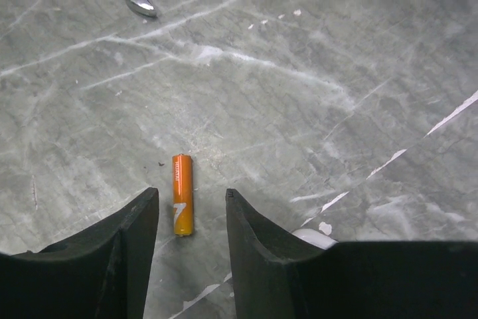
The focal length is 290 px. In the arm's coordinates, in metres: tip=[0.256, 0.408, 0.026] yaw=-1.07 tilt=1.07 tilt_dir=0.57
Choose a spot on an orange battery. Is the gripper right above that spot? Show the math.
Orange battery: pixel (182, 194)
Going straight down, the gripper lands at: (193, 195)
Gap right in the picture ≈ -0.005 m
Gap up in the picture ≈ 0.001 m
Picture right, in the arm's axes = (cos(yaw), sin(yaw)) = (cos(-1.07), sin(-1.07)) = (0.480, -0.877)
Picture up, in the arm's axes = (-sin(yaw), cos(yaw)) = (0.877, 0.480)
Move = gap right · picture right + gap up · picture up = -0.005 · (0.480, -0.877) + 0.001 · (0.877, 0.480) = (-0.002, 0.005) m
Goal = tip + move = (0.256, 0.408) + (-0.002, 0.005) = (0.254, 0.413) m
Distance to move = √((-0.002)² + 0.005²) = 0.005 m
Lined up (within 0.02 m)? 0.005 < 0.02, so yes
